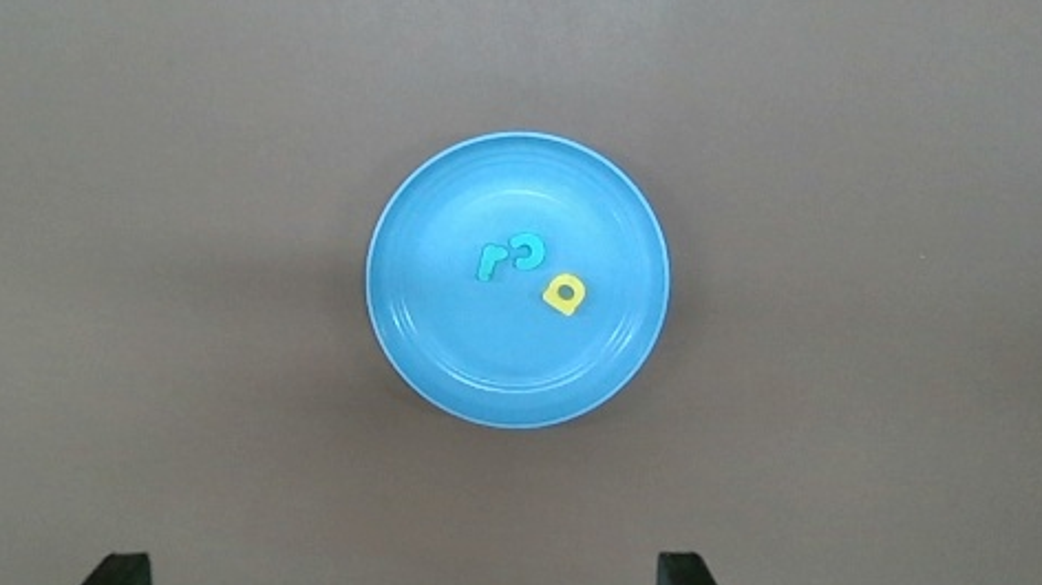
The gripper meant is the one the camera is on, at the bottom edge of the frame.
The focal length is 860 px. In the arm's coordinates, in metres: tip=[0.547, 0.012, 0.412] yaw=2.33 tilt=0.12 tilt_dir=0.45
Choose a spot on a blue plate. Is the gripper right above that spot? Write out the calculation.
Blue plate: pixel (515, 261)
Where the gripper would land: (469, 215)
Error right in the picture ≈ 0.031 m
Error up in the picture ≈ -0.031 m
Picture right, in the arm's axes = (cos(yaw), sin(yaw)) = (cos(2.33), sin(2.33)) = (-0.688, 0.725)
Picture up, in the arm's axes = (-sin(yaw), cos(yaw)) = (-0.725, -0.688)
Move = error right × picture right + error up × picture up = 0.031 × (-0.688, 0.725) + (-0.031) × (-0.725, -0.688) = (0.001, 0.044) m
New position = tip + move = (0.547, 0.012) + (0.001, 0.044) = (0.548, 0.056) m
Distance to move = √(0.001² + 0.044²) = 0.044 m
Lined up (within 0.02 m)? 0.044 ≥ 0.02, so no
